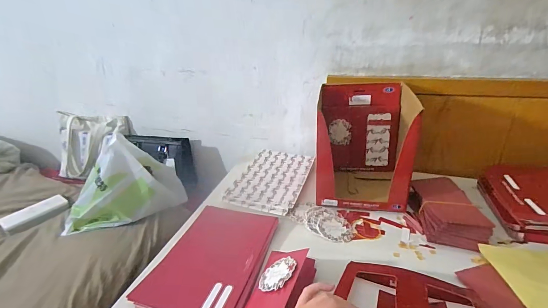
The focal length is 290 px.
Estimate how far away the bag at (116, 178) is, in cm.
83.0
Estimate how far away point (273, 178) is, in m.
0.784
